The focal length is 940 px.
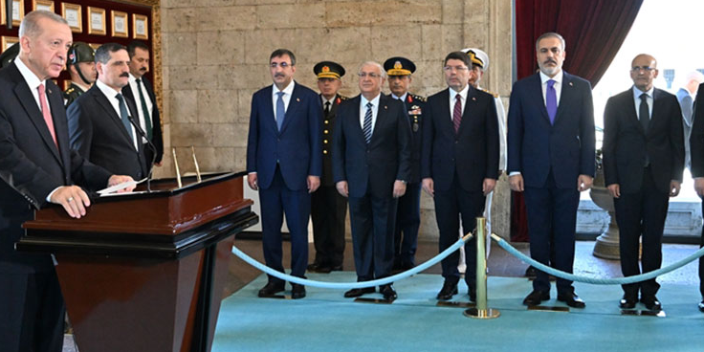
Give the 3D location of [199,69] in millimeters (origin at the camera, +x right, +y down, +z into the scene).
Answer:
(-1469, -1024, 9102)

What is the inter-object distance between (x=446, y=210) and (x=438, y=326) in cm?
105

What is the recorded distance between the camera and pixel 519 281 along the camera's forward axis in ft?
22.5

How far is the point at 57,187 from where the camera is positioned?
9.92 feet

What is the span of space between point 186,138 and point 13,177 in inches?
246

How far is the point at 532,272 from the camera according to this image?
6.44 metres

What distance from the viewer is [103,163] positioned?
187 inches

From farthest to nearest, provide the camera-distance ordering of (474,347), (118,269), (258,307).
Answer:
(258,307)
(474,347)
(118,269)

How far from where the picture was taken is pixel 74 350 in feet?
16.4

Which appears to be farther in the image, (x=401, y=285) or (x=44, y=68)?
(x=401, y=285)

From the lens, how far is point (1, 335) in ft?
10.4

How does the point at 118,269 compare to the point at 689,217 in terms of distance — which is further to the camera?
the point at 689,217

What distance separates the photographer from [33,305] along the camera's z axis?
3204 mm

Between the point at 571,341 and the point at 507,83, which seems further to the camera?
the point at 507,83

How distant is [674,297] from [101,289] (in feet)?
14.6

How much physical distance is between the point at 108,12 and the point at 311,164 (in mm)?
2610

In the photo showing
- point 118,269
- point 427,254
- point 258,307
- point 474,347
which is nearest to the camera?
point 118,269

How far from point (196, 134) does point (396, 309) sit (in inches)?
153

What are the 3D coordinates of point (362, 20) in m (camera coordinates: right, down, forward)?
(0.09, -1.41, 8.67)

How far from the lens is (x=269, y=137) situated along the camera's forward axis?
6.38 meters

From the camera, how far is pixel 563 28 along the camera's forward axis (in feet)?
28.2

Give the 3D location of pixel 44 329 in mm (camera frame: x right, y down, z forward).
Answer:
(-1107, 552, 3352)

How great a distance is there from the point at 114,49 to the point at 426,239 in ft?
14.8
